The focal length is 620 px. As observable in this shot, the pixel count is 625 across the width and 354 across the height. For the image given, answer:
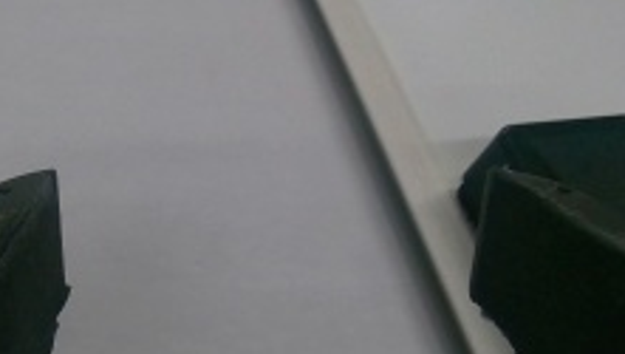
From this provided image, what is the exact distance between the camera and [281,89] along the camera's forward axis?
0.736 feet

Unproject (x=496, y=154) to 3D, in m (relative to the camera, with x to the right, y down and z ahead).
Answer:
(0.052, -0.006, 0.189)

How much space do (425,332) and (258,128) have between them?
0.276 feet

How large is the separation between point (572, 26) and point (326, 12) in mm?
107

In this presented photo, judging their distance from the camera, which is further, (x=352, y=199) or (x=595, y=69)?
(x=595, y=69)

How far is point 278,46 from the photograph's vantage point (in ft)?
0.78

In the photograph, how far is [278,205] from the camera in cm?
19.3

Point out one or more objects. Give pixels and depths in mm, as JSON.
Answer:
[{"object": "black eraser", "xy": [598, 165], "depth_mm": 186}]

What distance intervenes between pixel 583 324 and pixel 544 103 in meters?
0.17

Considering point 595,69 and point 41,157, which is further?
point 595,69

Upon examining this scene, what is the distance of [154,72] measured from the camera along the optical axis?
21.5cm

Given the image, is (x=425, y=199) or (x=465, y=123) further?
(x=465, y=123)

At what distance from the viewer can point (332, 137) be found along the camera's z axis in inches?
8.47

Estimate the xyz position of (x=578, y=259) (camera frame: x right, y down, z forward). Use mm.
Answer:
(34, 11, 86)

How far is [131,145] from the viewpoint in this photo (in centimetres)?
19.2

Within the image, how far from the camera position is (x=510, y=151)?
18.6cm

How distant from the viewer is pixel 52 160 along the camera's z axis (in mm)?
182
